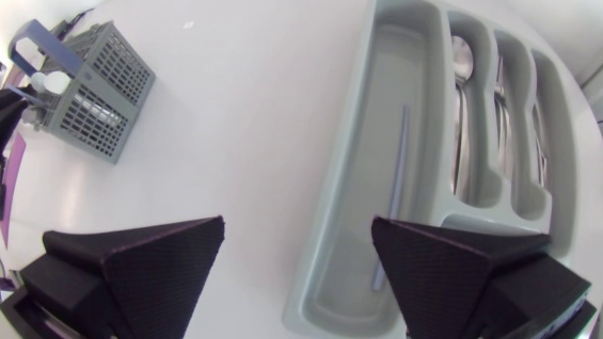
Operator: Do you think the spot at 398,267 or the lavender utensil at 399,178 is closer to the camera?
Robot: the spot at 398,267
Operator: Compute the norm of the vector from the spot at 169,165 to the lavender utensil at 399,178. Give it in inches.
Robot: 9.3in
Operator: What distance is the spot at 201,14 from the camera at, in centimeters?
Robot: 32.1cm
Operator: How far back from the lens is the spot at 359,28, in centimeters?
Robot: 26.7cm
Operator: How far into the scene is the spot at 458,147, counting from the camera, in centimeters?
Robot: 20.3cm
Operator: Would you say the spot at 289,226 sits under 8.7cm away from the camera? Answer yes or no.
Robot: no
